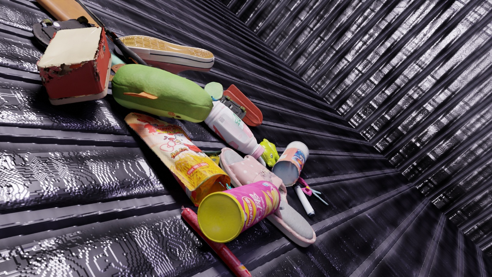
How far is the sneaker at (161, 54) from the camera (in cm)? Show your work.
Edge pixels: (119, 38), (214, 60)
Actual size across the line of sight ≈ 24.4 cm
Apparent size = √((214 − 119)² + (60 − 38)²) = 98 px
Focal length ≈ 350 px
Depth = focal length × actual size / apparent size = 350 × 24.4 / 98 = 87.1 cm
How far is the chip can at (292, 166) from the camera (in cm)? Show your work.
Edge pixels: (305, 144), (281, 179)
Actual size across the line of sight ≈ 11.4 cm
Apparent size = √((305 − 281)² + (179 − 144)²) = 42 px
Depth = focal length × actual size / apparent size = 350 × 11.4 / 42 = 95.0 cm
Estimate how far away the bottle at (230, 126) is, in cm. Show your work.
Edge pixels: (211, 110), (260, 156)
Actual size across the line of sight ≈ 16.4 cm
Apparent size = √((260 − 211)² + (156 − 110)²) = 67 px
Depth = focal length × actual size / apparent size = 350 × 16.4 / 67 = 85.7 cm
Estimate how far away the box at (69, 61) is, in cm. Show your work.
Edge pixels: (73, 28), (73, 102)
Actual size across the line of sight ≈ 12.1 cm
Apparent size = 102 − 28 = 74 px
Depth = focal length × actual size / apparent size = 350 × 12.1 / 74 = 57.2 cm
